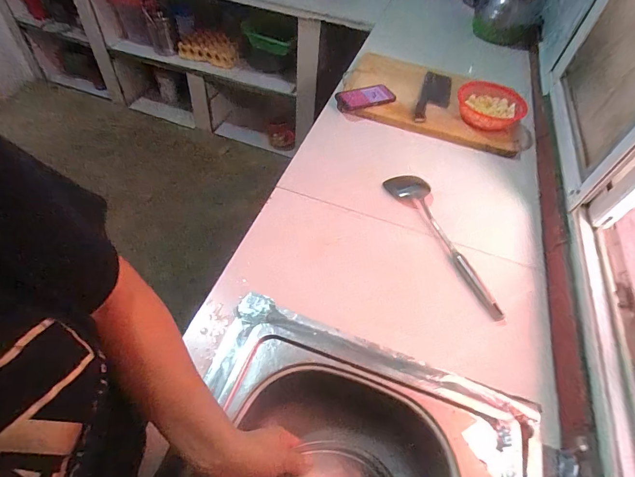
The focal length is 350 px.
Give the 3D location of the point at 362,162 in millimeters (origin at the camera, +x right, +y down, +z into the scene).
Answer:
(111, -186, 868)

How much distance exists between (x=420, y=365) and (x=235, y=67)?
1761mm

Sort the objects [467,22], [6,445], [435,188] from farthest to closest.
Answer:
[467,22] → [435,188] → [6,445]

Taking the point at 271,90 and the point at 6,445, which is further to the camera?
the point at 271,90

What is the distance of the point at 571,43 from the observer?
1031mm

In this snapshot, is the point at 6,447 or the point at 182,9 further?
the point at 182,9

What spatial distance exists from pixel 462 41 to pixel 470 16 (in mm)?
88

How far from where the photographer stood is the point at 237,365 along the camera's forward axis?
1.772 feet

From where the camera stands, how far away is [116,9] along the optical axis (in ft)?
6.276

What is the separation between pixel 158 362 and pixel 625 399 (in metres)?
0.651

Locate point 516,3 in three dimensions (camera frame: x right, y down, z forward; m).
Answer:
(0.718, -0.849, 1.275)

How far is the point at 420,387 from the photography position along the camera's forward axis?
542 millimetres

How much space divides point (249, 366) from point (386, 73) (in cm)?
93.2

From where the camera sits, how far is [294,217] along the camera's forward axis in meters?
0.729

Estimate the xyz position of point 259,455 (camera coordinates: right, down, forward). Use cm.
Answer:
(-6.1, 23.0, 37.4)

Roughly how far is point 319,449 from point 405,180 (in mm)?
596

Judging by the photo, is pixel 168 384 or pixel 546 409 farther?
pixel 546 409

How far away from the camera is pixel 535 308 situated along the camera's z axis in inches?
25.42

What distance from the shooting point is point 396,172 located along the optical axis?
33.46 inches

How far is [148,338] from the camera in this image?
1.150 ft

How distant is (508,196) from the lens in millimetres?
833

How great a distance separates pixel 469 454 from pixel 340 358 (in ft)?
0.726

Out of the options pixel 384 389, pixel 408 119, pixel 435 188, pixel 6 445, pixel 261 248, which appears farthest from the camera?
pixel 408 119
